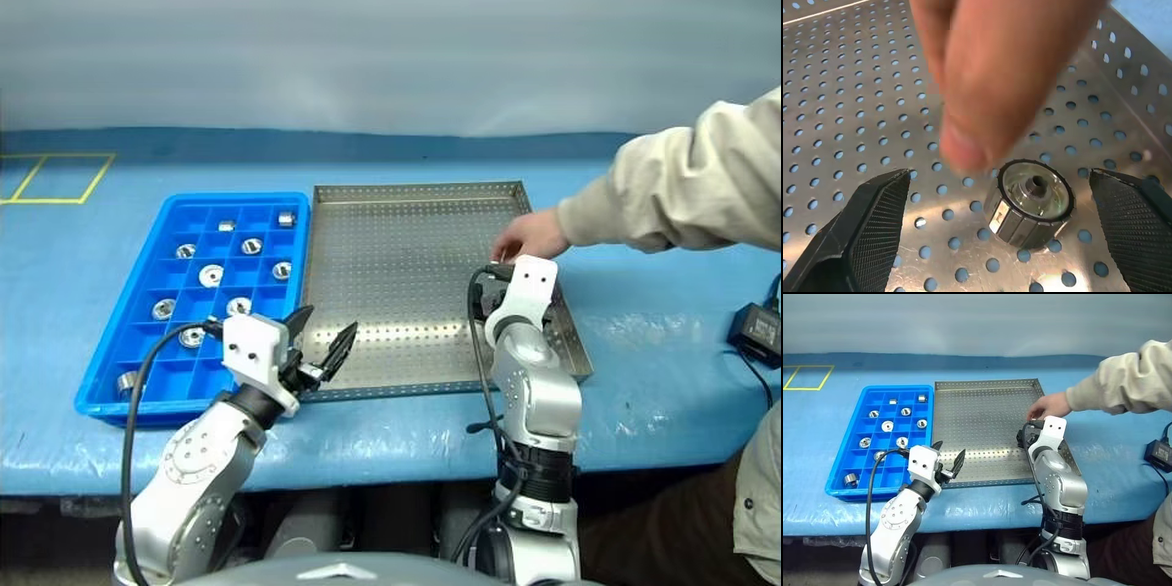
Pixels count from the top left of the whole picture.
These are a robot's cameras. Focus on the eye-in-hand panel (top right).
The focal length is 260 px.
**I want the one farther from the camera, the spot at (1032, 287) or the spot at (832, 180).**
the spot at (832, 180)

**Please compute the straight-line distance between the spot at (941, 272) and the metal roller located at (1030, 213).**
around 5.4 centimetres

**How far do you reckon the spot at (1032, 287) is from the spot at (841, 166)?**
around 13.4 centimetres

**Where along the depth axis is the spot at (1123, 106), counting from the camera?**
around 17.4 centimetres

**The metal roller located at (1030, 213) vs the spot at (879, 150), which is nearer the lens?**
the metal roller located at (1030, 213)

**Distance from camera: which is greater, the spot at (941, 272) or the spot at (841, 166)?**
the spot at (841, 166)

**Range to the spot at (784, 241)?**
around 14.8 centimetres

